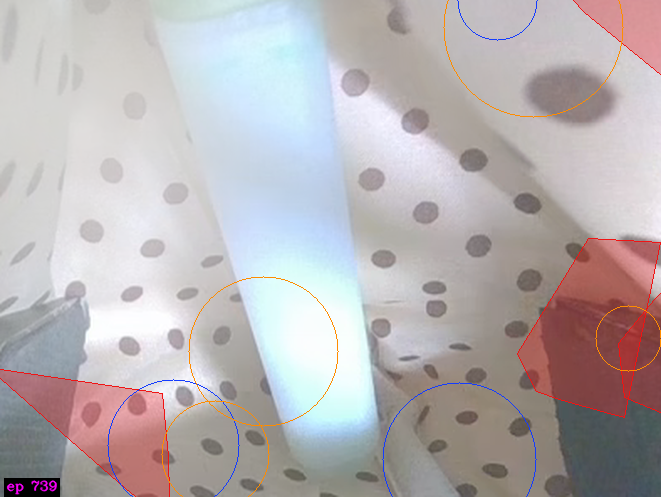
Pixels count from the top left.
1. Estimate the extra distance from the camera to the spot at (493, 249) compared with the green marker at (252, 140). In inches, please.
1.1 in
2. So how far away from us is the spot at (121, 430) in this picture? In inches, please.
4.3 in
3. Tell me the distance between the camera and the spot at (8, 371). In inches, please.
2.7 in
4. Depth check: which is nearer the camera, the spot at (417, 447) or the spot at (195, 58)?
the spot at (195, 58)
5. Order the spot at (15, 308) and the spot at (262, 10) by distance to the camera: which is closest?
the spot at (262, 10)
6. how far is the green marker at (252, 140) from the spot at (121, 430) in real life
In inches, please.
2.5 in
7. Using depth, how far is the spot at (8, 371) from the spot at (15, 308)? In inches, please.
0.7 in
